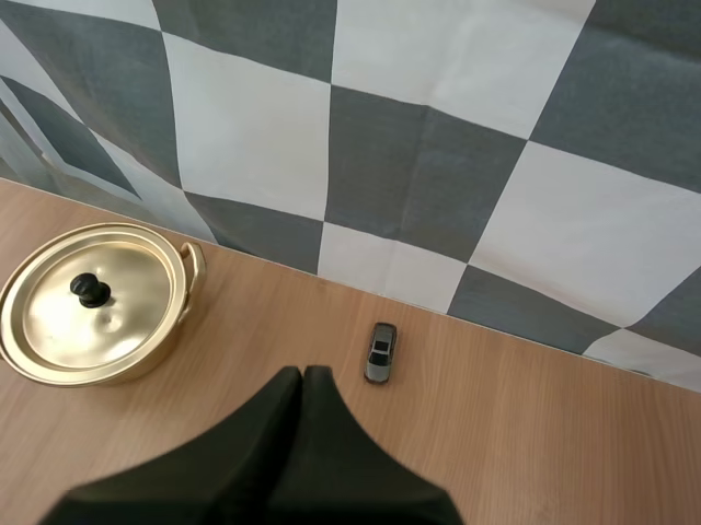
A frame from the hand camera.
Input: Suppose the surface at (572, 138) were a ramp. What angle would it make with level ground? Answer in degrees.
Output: 86
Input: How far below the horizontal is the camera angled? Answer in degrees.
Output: 59
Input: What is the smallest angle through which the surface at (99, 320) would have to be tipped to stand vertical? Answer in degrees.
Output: 83
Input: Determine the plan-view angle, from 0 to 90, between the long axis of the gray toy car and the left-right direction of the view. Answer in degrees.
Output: 77
